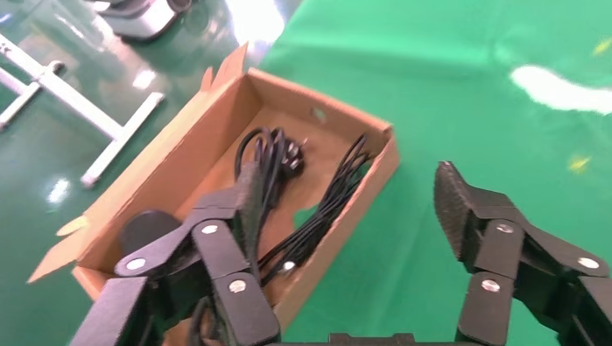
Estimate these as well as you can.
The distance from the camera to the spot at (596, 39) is 32 centimeters.
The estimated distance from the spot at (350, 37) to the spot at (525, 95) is 20 centimeters.
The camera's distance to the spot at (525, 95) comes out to 32 centimeters.
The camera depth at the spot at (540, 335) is 24 centimeters.
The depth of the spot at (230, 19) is 201 centimeters.
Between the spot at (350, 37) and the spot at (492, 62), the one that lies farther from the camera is the spot at (350, 37).
